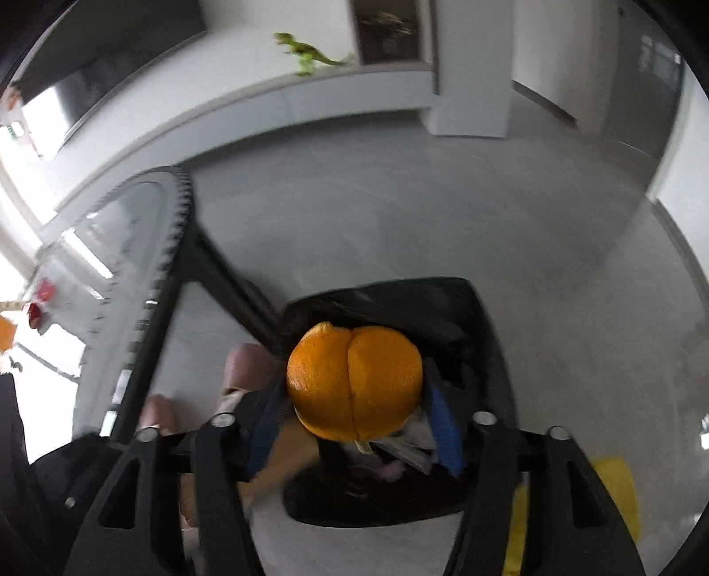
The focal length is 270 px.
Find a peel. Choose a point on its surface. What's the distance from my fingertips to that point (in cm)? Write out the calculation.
Where the fingertips would meet: pixel (356, 374), depth ≈ 12.9 cm
Peel: pixel (355, 381), depth ≈ 9.2 cm
Forward = object depth − fingertip depth = 9.2 − 12.9 = -3.7 cm
Right of the fingertips ≈ -0.1 cm
Down from the fingertips ≈ -0.8 cm
Straight-line distance = √(forward² + right² + down²) = √((-3.7)² + (-0.1)² + (-0.8)²) = 3.8 cm
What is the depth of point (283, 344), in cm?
41.4
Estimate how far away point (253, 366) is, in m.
0.577
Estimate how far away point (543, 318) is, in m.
0.597
